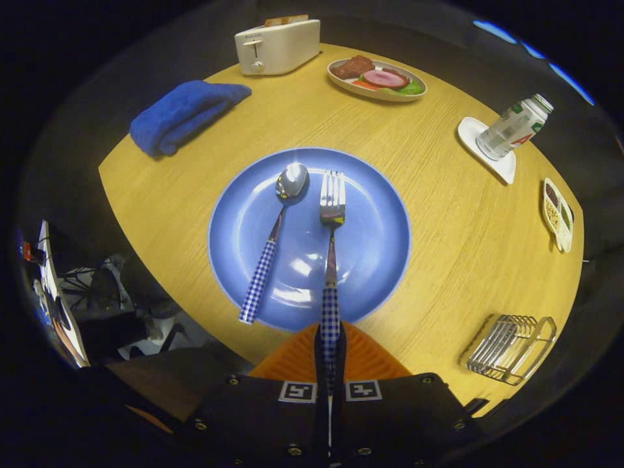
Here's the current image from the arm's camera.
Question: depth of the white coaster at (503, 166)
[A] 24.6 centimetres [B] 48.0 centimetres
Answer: [A] 24.6 centimetres

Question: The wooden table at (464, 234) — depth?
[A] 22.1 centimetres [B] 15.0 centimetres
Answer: [A] 22.1 centimetres

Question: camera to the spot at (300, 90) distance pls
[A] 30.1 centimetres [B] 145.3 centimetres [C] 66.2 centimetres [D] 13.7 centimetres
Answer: [A] 30.1 centimetres

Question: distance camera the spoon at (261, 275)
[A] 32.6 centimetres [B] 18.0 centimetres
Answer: [B] 18.0 centimetres

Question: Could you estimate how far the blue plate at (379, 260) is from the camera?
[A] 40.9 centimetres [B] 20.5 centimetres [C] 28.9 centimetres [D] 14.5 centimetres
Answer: [B] 20.5 centimetres

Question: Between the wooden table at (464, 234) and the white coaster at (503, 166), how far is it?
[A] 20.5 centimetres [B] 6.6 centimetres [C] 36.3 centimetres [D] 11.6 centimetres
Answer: [A] 20.5 centimetres

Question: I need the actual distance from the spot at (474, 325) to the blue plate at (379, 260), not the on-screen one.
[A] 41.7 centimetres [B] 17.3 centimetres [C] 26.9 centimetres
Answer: [B] 17.3 centimetres

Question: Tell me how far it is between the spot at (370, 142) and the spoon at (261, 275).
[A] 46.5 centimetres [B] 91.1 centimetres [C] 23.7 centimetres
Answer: [C] 23.7 centimetres

